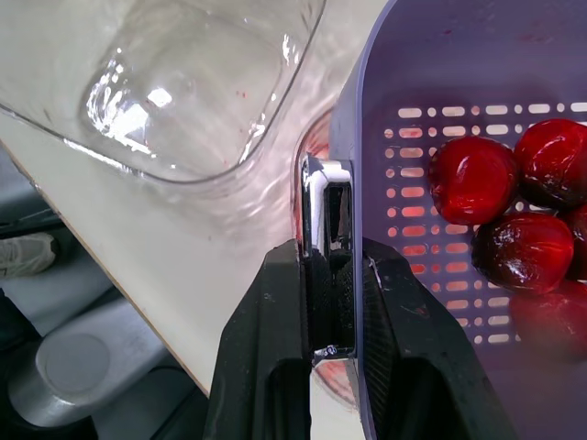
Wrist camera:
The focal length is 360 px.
> From this vantage point, how far off is the spot at (x=65, y=376), in inches? Reply in plain English.
Relative to the camera, the spot at (x=65, y=376) sits at a depth of 13.2 inches.
> Estimate how far from the lens the spot at (x=500, y=198) is. Report lengths in inches. Reply in plain English.
Relative to the camera, the spot at (x=500, y=198) sits at a depth of 5.0 inches.
> The spot at (x=267, y=324) closer than the spot at (x=98, y=122)? Return a boolean.
True
> Can you tell if the spot at (x=291, y=172) is closer to the camera than the spot at (x=83, y=349)? Return a boolean.
True
> How far away from the viewer does the spot at (x=188, y=132) sit, in inches? Reply in plain English.
The distance from the camera to the spot at (x=188, y=132) is 9.6 inches.
> Estimate, in the real 3D scene, the distance from the spot at (x=291, y=172) to the spot at (x=65, y=376). Report lengths in inches. Reply in plain English.
In the real scene, the spot at (x=291, y=172) and the spot at (x=65, y=376) are separated by 11.5 inches, point to point.
